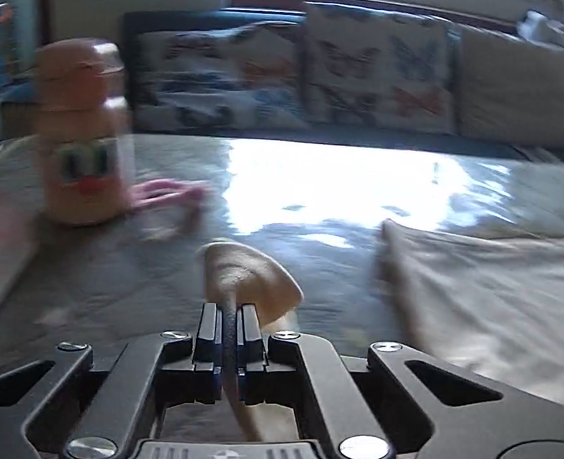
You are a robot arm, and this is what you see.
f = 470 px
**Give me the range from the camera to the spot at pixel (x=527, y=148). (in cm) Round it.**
The camera is 173 cm from the spot at pixel (x=527, y=148).

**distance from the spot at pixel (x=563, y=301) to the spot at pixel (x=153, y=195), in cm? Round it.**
Roughly 38 cm.

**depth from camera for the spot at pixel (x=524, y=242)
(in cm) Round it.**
Depth: 42 cm.

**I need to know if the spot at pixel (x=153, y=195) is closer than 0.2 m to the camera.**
Nope.

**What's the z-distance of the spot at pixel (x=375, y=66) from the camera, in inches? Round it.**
Close to 67 in.

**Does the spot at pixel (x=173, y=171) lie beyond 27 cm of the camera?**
Yep.

